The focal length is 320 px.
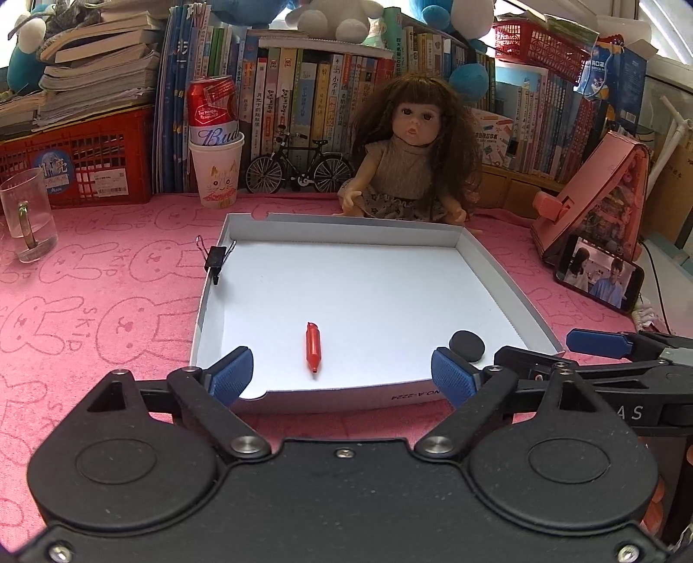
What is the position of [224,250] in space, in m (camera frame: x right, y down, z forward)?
(-0.111, -0.021, 0.284)

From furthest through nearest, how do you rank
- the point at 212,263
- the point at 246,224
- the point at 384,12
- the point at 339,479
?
the point at 384,12 → the point at 246,224 → the point at 212,263 → the point at 339,479

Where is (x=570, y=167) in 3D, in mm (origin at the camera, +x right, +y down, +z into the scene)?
(537, -252, 600)

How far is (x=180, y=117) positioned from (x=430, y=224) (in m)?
0.39

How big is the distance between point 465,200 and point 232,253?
36.3cm

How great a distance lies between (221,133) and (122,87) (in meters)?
0.18

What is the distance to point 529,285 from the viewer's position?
1.276 ft

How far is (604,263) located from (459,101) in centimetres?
32.6

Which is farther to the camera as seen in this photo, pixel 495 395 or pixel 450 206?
pixel 450 206

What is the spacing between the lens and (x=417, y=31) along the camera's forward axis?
43.7 centimetres

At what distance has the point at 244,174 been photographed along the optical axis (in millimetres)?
484

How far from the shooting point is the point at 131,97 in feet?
1.04

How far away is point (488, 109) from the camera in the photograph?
53.2 cm

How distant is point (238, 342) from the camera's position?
0.791 feet

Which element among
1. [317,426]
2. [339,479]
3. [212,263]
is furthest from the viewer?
[212,263]

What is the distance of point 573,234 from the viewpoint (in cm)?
39.8

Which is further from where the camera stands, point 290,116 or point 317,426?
point 290,116

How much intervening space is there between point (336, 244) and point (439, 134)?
208mm

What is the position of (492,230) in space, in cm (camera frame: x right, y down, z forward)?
(25.7, -7.4, 51.7)

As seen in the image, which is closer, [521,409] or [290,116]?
[521,409]

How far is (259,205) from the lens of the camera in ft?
1.50

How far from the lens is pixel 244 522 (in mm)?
38

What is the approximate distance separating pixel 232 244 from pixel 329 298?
0.13 metres
